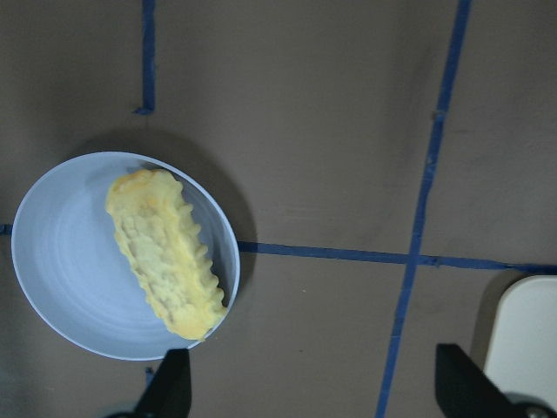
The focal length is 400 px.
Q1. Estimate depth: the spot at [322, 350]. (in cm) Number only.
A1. 40.9

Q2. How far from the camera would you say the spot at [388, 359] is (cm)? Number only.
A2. 41.1

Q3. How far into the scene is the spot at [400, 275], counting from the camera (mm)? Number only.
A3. 382

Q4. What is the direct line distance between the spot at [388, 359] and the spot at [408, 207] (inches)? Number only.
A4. 6.4

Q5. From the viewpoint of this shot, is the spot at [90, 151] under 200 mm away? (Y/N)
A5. N

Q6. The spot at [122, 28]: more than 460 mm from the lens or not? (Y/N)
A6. N

